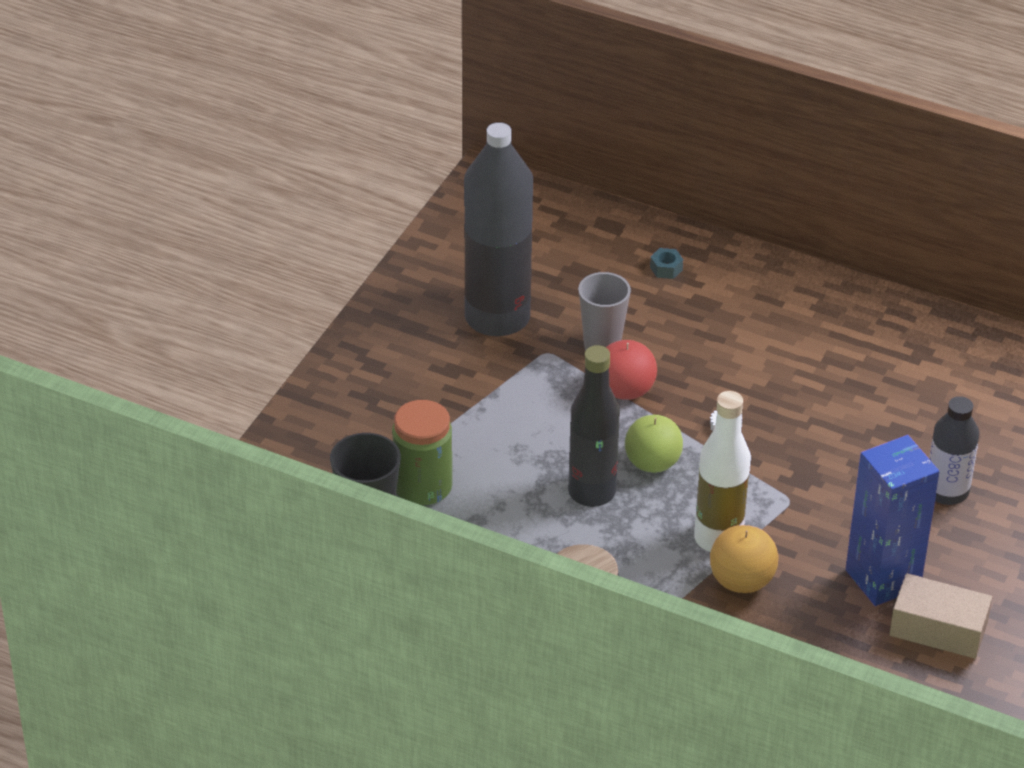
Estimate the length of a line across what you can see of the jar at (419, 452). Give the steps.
Real size ≈ 6.3 cm
Endpoints: (400, 452), (451, 452)
Size in the image = 451 - 400 = 51 px
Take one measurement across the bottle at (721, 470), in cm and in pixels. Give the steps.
Real size ≈ 6.0 cm
Endpoints: (699, 469), (748, 473)
Size in the image = sqrt((748 - 699)^2 + (473 - 469)^2) = 49 px
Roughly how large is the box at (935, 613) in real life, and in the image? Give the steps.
Real size ≈ 10.8 cm
Endpoints: (896, 603), (985, 627)
Size in the image = sqrt((985 - 896)^2 + (627 - 603)^2) = 92 px
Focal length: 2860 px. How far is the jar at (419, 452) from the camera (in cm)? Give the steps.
Distance from the camera = focal length * real size / size in the image = 2860 * 6.3 / 51 = 353.3 cm
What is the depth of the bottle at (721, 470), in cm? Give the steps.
Distance from the camera = focal length * real size / size in the image = 2860 * 6.0 / 49 = 350.2 cm
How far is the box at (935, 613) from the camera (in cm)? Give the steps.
Distance from the camera = focal length * real size / size in the image = 2860 * 10.8 / 92 = 335.7 cm
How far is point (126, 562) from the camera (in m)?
3.039
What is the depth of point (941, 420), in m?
3.509
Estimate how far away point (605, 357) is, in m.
3.416
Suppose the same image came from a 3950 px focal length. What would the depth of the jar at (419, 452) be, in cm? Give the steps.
Distance from the camera = focal length * real size / size in the image = 3950 * 6.3 / 51 = 487.9 cm
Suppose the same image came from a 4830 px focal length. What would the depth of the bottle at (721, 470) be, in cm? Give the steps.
Distance from the camera = focal length * real size / size in the image = 4830 * 6.0 / 49 = 591.4 cm
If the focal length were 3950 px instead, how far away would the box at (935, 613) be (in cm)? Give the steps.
Distance from the camera = focal length * real size / size in the image = 3950 * 10.8 / 92 = 463.7 cm
